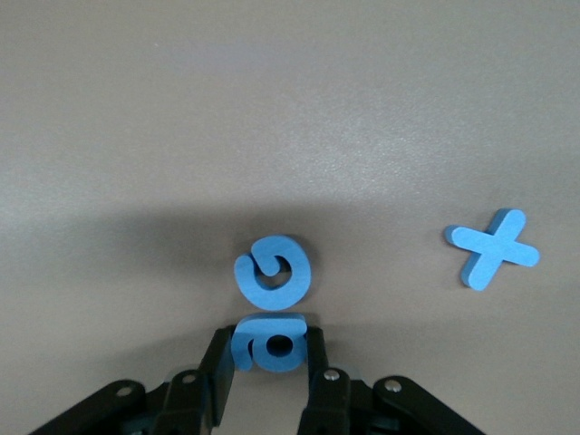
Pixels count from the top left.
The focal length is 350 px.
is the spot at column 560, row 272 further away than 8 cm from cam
yes

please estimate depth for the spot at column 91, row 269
Seen from the camera, the spot at column 91, row 269 lies at a depth of 15.5 cm.

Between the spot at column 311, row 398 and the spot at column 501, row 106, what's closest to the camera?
Of the spot at column 311, row 398 and the spot at column 501, row 106, the camera is closer to the spot at column 311, row 398.

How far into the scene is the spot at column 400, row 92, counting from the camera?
The distance between the lens and the spot at column 400, row 92 is 14.7 cm.

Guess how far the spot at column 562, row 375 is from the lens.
In this image, the depth of the spot at column 562, row 375 is roughly 15.4 cm.

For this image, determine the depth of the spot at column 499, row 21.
In camera coordinates, the spot at column 499, row 21 has a depth of 14.4 cm.

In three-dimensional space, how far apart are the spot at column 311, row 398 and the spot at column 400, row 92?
Measured point to point, the spot at column 311, row 398 and the spot at column 400, row 92 are 12.2 cm apart.

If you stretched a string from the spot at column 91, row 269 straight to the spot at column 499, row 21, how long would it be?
The distance from the spot at column 91, row 269 to the spot at column 499, row 21 is 20.5 cm.

